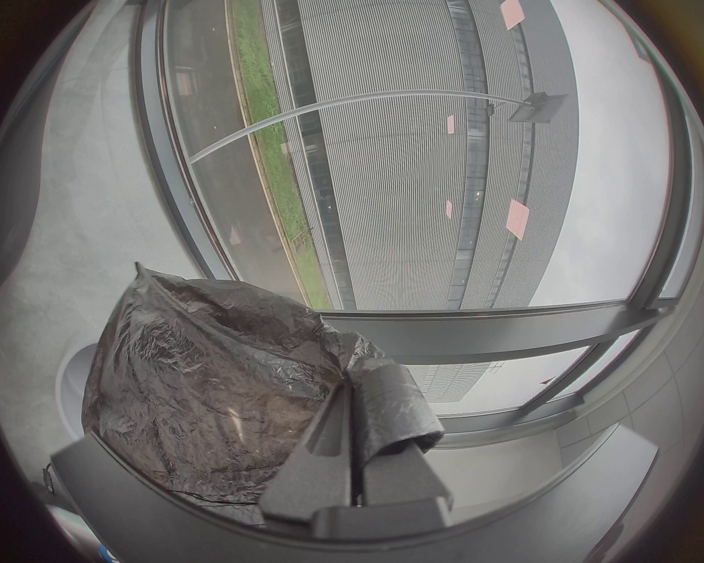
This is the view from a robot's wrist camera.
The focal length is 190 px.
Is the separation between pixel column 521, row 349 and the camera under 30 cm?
No
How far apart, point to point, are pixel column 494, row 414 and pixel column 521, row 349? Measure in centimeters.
168.4
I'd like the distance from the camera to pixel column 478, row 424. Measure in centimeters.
139.4
